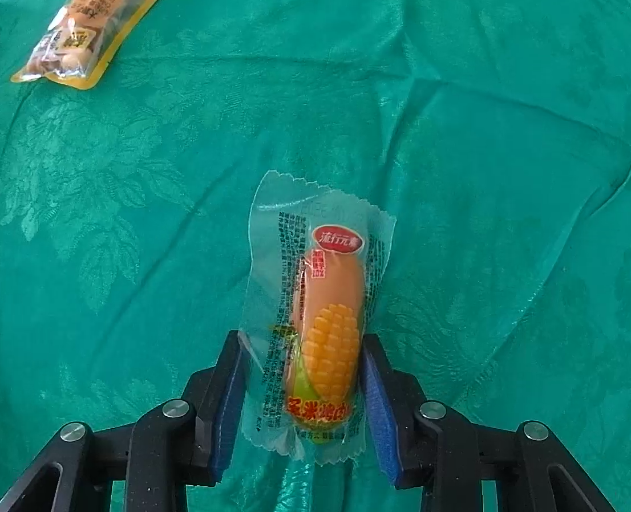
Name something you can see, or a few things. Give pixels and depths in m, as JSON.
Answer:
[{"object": "corn sausage pack", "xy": [322, 320], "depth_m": 0.111}]

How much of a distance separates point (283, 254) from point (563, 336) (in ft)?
0.432

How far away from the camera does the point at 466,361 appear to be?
129 millimetres

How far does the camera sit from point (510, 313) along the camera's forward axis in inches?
5.17

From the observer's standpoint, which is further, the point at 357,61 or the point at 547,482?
the point at 357,61

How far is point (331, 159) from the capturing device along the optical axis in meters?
0.143

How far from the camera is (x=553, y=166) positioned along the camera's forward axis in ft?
0.460

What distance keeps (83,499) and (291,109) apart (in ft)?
0.516

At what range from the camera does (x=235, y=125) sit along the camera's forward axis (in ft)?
0.483

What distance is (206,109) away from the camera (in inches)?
5.87

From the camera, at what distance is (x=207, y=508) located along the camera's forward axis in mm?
121

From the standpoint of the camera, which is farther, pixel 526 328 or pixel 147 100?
pixel 147 100

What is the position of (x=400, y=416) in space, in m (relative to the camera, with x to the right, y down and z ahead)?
(0.021, 0.039, 0.077)

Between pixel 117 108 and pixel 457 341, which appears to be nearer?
pixel 457 341

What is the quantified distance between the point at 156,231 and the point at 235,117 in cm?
6.2

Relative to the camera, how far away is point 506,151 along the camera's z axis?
142mm

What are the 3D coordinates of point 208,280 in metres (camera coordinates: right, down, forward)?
(-0.043, 0.010, 0.137)

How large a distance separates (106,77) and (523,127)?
0.740 ft
